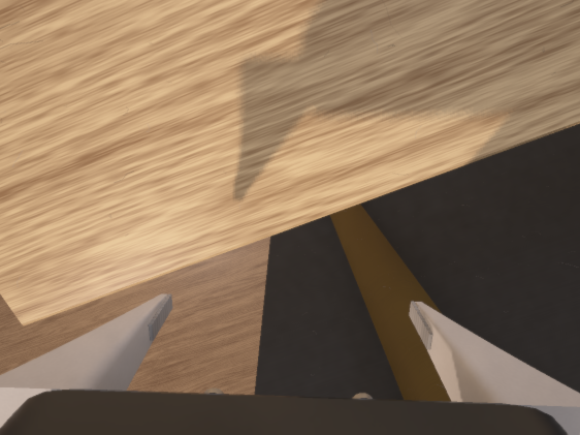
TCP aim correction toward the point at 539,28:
Right: 113 millimetres, up: 114 millimetres
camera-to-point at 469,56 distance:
150 millimetres
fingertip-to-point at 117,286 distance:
104 millimetres
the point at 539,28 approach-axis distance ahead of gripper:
45 millimetres
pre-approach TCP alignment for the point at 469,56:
Right: 82 millimetres, up: 102 millimetres
